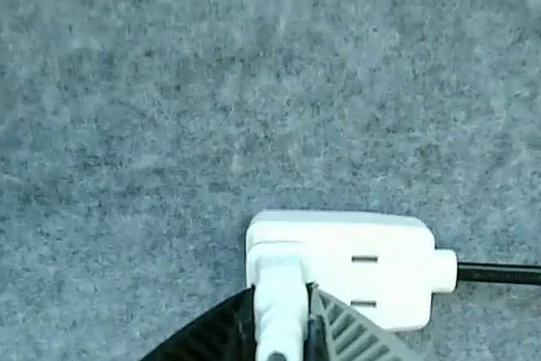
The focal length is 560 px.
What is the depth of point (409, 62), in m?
0.151
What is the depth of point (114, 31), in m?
0.152
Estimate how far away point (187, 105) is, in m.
0.155
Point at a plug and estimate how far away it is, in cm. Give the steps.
Pixel: (378, 262)
Opposite edges: (246, 256), (456, 280)
Size in the image = √((456 - 246)² + (280 - 256)²) = 211 px
Real size ≈ 5.6 cm
Depth = focal length · real size / size in the image = 560 · 5.6 / 211 = 14.9 cm
